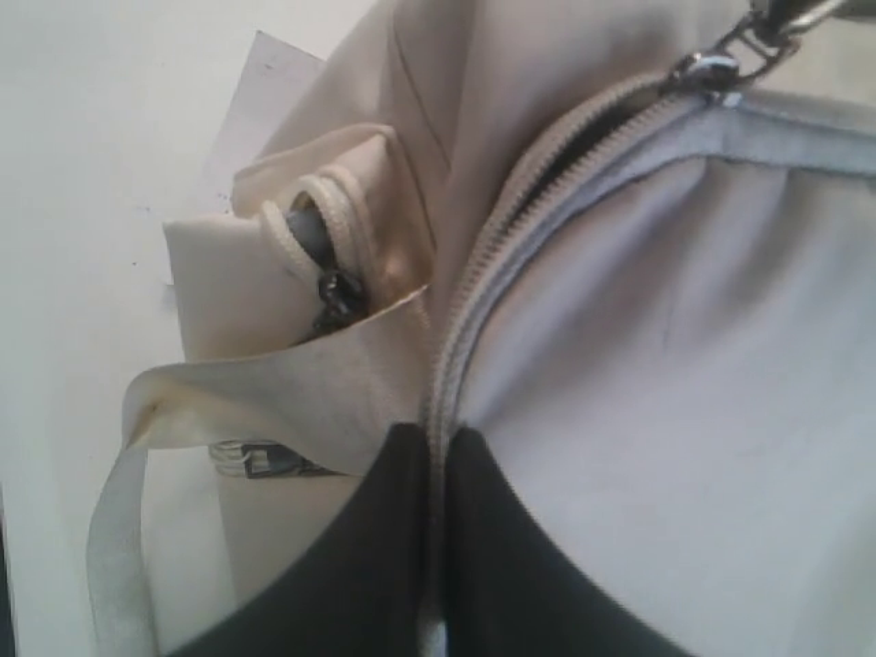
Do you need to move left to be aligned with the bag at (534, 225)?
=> No.
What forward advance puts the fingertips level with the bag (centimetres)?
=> 0.8
